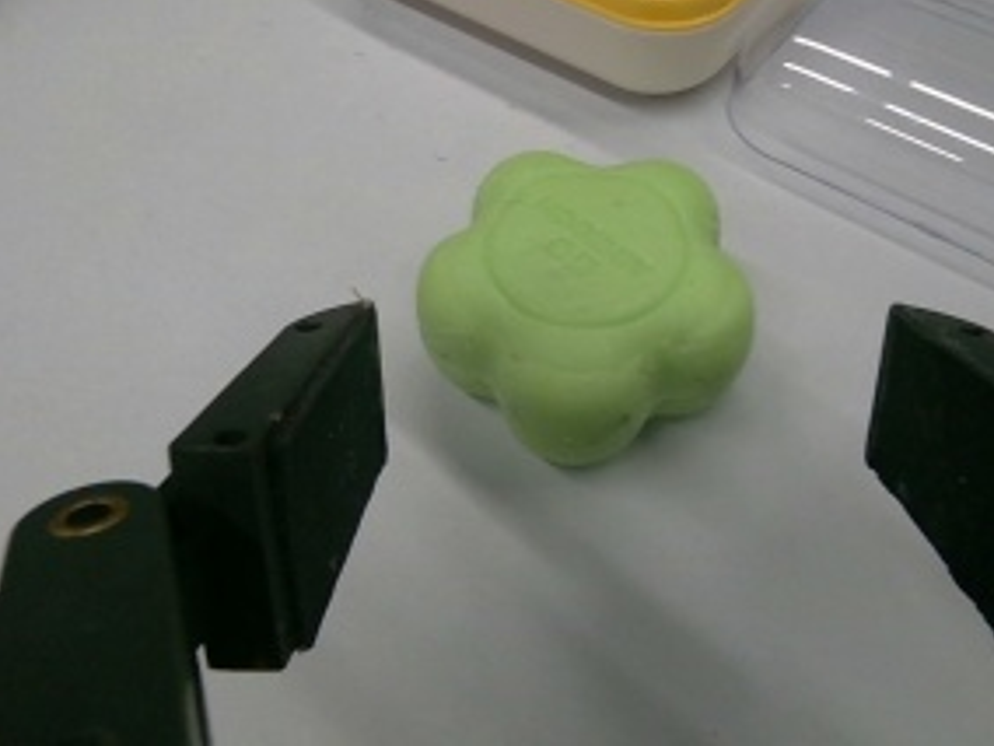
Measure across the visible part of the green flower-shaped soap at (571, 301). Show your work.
Physical size ≈ 5.9 cm
Opposite edges: (446, 370), (714, 225)
Size in the image = √((714 - 446)² + (370 - 225)²) = 305 px
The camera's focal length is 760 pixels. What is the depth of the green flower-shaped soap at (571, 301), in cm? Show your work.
Depth = focal length × physical size / size in the image = 760 × 5.9 / 305 = 14.7 cm
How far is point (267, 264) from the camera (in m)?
0.19
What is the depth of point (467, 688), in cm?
13.3
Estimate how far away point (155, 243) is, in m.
0.19
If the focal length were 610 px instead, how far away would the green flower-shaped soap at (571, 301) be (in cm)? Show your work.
Depth = focal length × physical size / size in the image = 610 × 5.9 / 305 = 11.8 cm
